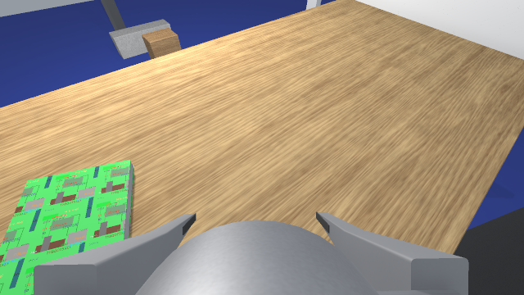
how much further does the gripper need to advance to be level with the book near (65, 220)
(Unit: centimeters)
approx. 18.7 centimeters
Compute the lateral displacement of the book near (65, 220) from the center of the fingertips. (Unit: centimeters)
left: 29.6 centimeters
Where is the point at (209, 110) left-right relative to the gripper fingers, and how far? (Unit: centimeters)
left: 11.6 centimeters
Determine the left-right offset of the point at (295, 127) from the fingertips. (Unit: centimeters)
right: 9.2 centimeters
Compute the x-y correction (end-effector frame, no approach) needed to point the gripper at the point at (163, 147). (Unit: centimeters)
left: 19.5 centimeters; up: 4.6 centimeters
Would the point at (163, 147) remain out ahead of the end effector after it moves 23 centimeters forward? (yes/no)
yes
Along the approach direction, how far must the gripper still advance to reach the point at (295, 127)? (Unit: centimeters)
approx. 34.6 centimeters
